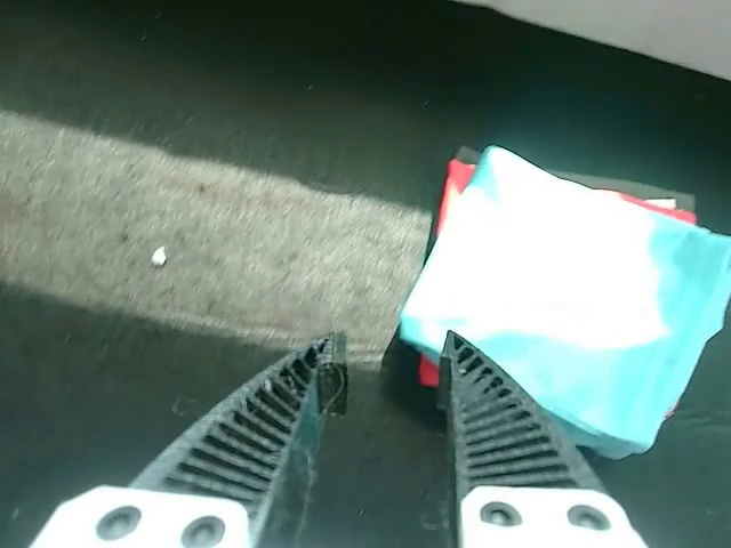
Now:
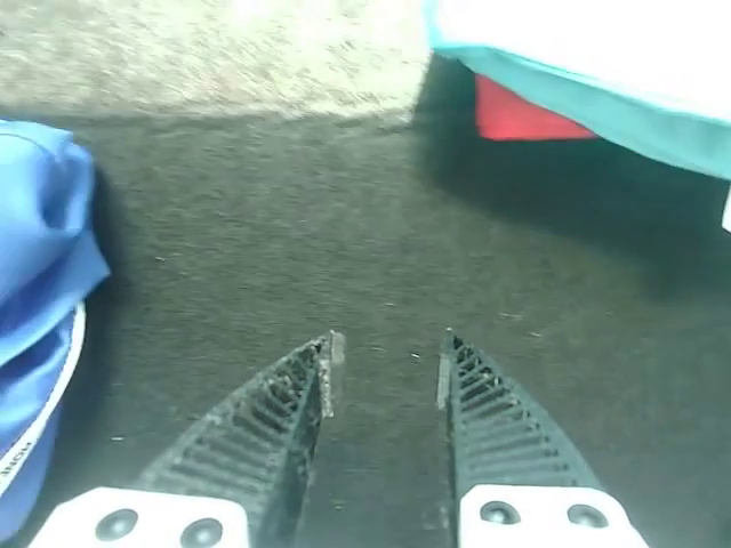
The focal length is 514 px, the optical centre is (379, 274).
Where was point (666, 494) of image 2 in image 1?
out of view
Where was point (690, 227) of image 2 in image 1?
hidden
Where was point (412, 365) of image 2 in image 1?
[362, 505]
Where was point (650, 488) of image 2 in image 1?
out of view
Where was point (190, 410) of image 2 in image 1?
hidden
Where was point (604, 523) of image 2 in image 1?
on the gripper
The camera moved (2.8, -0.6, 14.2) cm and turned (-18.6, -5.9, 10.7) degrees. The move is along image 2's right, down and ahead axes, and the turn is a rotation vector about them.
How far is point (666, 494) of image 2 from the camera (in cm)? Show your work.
Match in image 1: out of view, so can't triangulate
Depth by eye ≈ 21.4 cm
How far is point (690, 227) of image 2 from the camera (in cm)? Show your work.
Match in image 1: hidden, so can't triangulate
Depth by eye ≈ 20.9 cm
